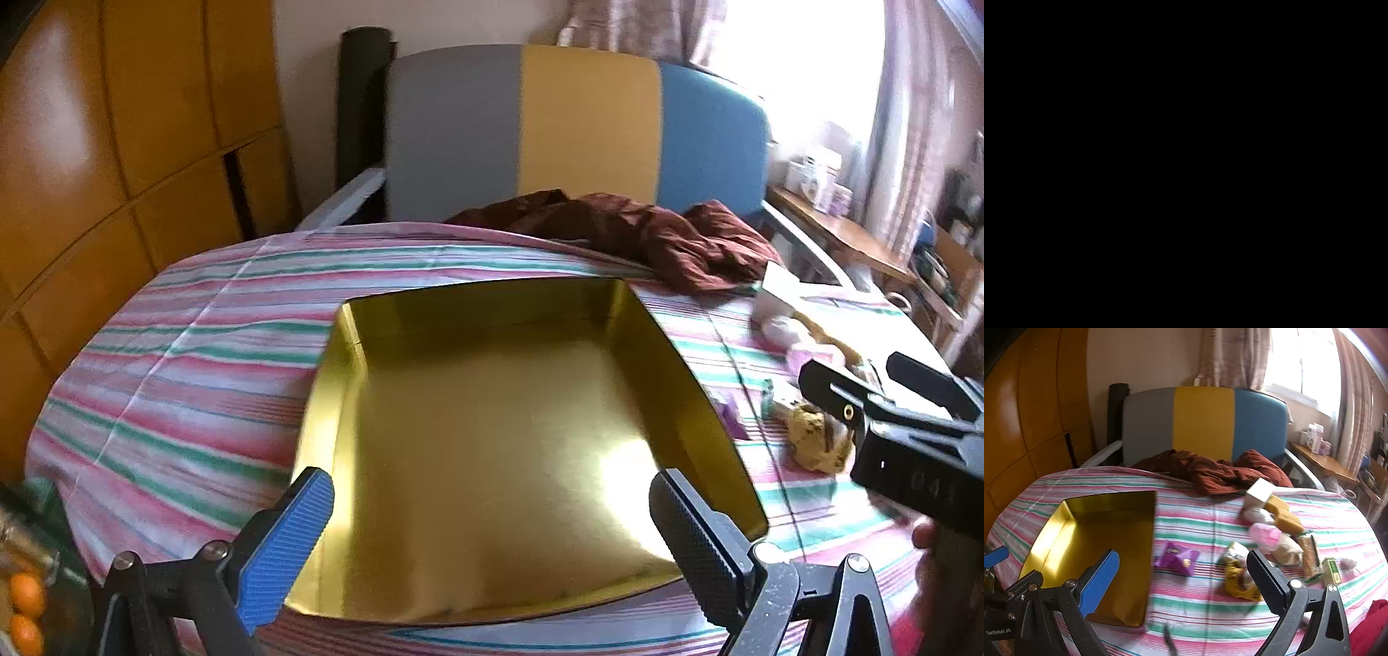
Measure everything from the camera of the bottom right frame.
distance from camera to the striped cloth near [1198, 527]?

334 mm

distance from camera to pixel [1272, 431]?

799 mm

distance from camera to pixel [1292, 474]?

1216 mm

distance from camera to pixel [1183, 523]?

344 mm

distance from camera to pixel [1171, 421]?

889 mm

